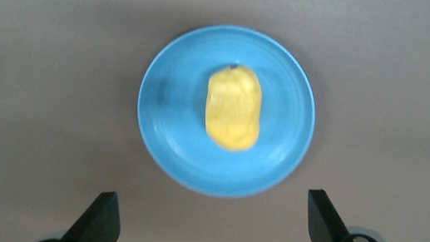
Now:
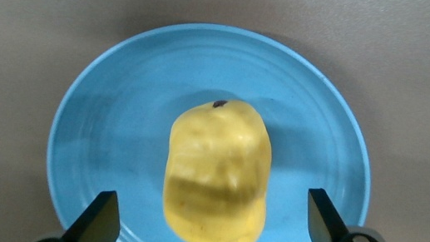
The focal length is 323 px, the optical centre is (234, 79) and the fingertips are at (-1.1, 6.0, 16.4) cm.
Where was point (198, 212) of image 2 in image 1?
[224, 122]
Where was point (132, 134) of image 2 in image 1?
[184, 88]
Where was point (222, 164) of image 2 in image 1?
[237, 96]
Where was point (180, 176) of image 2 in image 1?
[215, 104]
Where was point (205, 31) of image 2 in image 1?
[224, 30]
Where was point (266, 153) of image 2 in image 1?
[259, 92]
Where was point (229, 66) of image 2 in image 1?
[237, 48]
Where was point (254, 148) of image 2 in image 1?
[253, 88]
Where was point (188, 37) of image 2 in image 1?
[215, 34]
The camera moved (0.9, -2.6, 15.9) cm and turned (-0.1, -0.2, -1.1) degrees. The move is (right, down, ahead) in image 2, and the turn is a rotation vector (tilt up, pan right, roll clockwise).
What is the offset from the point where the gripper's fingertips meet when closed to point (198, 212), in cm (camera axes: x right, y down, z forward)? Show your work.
Match in image 1: (224, 122)
Lens distortion: small
With the camera's turn undone = (224, 122) rotated by (0.1, 0.2, 1.1) degrees = (224, 121)
Disparity in y = 121 - 212 = -91 px
Pixels from centre = 121 - 79 = 42 px
Depth = (focal length * move down - pixels from centre * move ahead) / disparity = (323 * (-2.6) - 42 * 15.9) / (-91) = (-839.8 - 667.8) / (-91) = -1507.6 / (-91) = 16.6 cm
Right of the camera = (x - centre x) * depth / focal length = (198 - 234) * 16.6 / 323 = -1.9 cm
Down from the camera = (y - centre y) * depth / focal length = (212 - 79) * 16.6 / 323 = 6.8 cm
Offset = (right, down, depth) - fingertips = (-1.9, 6.8, 16.6) - (-1.1, 6.0, 16.4) = (-0.8, 0.8, 0.2) cm
If I closed now, would that point be between the fingertips? yes
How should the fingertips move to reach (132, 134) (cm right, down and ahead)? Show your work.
Match in image 1: (184, 88)
Lens distortion: small
With the camera's turn undone = (184, 88) rotated by (0.1, 0.2, 1.1) degrees = (185, 86)
Disparity in x = 185 - 132 = 53 px
Pixels from centre = 185 - 234 = -49 px
Depth = (focal length * move right - pixels from centre * move ahead) / disparity = (323 * 0.9 - (-49) * 15.9) / 53 = (290.7 - (-779.1)) / 53 = 1069.8 / 53 = 20.2 cm
Right of the camera = (x - centre x) * depth / focal length = (132 - 234) * 20.2 / 323 = -6.4 cm
Down from the camera = (y - centre y) * depth / focal length = (134 - 79) * 20.2 / 323 = 3.4 cm
Offset = (right, down, depth) - fingertips = (-6.4, 3.4, 20.2) - (-1.1, 6.0, 16.4) = (-5.3, -2.6, 3.8) cm
If I closed now, would that point be between the fingertips? no
